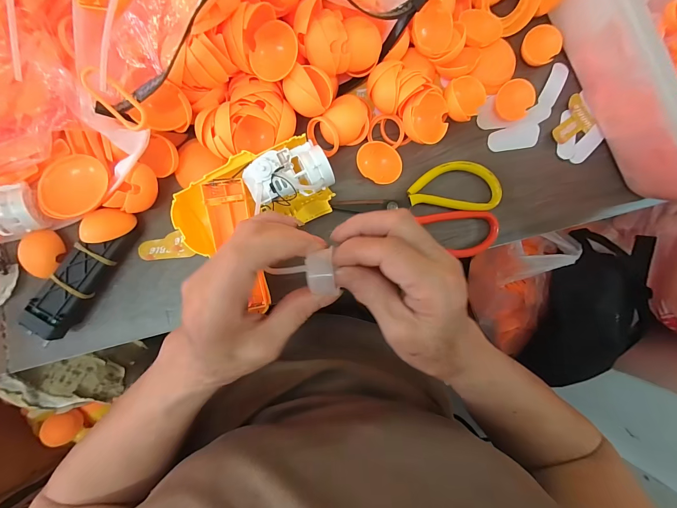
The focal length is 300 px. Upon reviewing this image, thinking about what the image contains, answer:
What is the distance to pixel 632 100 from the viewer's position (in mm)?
263

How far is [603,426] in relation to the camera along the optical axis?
540 mm

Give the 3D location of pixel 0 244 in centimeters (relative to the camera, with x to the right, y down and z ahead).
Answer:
(-29.1, -0.8, 25.8)

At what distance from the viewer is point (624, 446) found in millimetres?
512

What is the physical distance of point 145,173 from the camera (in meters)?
0.25

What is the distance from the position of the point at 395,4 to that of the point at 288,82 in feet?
0.34

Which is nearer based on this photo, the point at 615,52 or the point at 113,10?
the point at 113,10

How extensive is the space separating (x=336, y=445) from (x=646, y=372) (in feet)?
2.21

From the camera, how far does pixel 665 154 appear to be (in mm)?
253

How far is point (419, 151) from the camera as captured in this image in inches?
11.63

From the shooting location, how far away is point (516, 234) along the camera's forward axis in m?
0.31

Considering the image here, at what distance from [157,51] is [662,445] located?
794 mm

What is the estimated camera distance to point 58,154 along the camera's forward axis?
0.847ft

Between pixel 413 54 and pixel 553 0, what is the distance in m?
0.14

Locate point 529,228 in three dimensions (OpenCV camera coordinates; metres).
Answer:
(0.196, -0.026, 0.308)

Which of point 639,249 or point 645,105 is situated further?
point 639,249

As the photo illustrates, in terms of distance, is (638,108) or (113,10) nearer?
(113,10)

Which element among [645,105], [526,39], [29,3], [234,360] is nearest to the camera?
[234,360]

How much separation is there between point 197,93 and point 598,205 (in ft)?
1.33

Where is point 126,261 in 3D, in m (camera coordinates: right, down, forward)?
(-0.192, 0.007, 0.271)

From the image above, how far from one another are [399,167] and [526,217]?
146 millimetres

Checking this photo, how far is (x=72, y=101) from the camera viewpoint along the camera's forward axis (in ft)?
0.73

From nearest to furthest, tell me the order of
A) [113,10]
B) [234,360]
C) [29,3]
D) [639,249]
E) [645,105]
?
[234,360], [113,10], [29,3], [645,105], [639,249]
